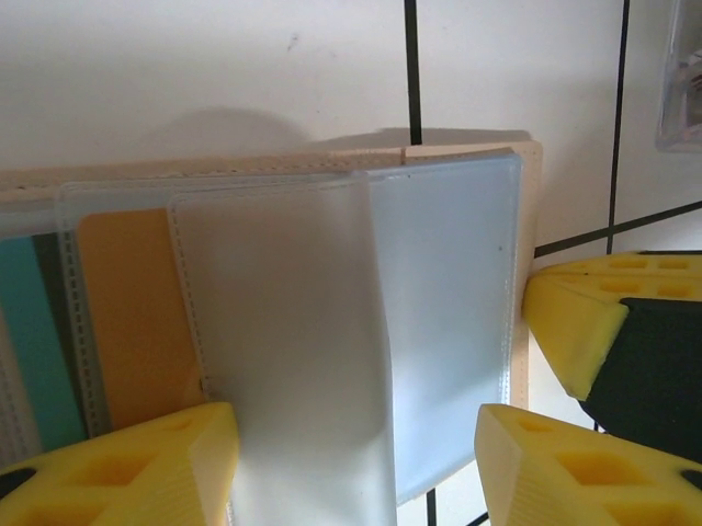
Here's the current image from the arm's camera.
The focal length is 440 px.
closer to camera (the spot at pixel (694,138) vs the spot at pixel (103,251)): the spot at pixel (103,251)
the spot at pixel (18,395) depth from viewpoint: 0.075 m
the spot at pixel (613,243) distance to camera: 0.177 m
the spot at pixel (103,56) vs the spot at pixel (554,412) farther: the spot at pixel (554,412)
distance from camera to the spot at pixel (346,236): 0.094 m
Euclidean distance the spot at pixel (346,236) to the spot at pixel (613,243): 0.138 m
real distance the spot at pixel (18,395) to the spot at pixel (103,56): 0.062 m
